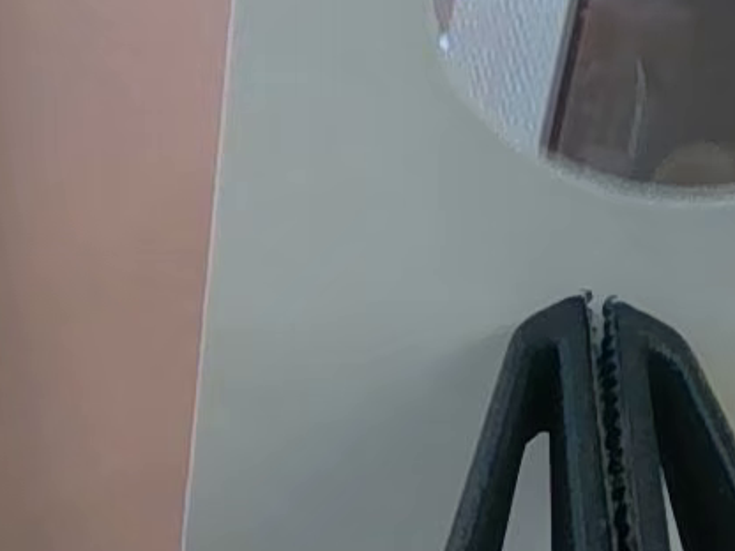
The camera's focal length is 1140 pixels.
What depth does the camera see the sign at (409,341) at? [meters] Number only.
0.141
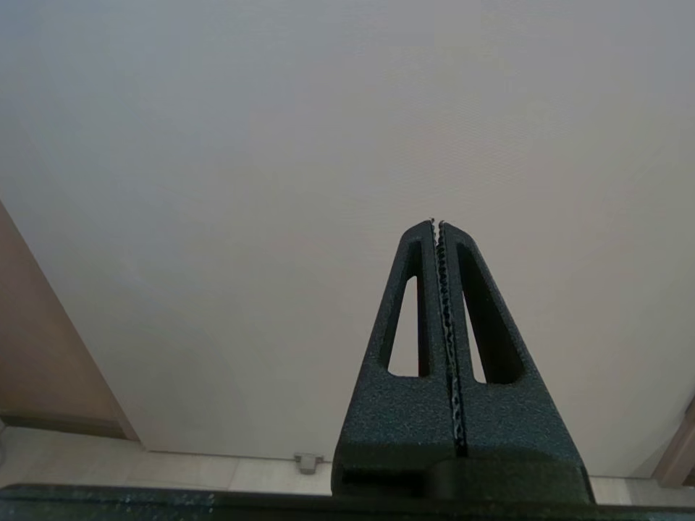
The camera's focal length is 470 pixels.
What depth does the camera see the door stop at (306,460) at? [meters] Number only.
0.832
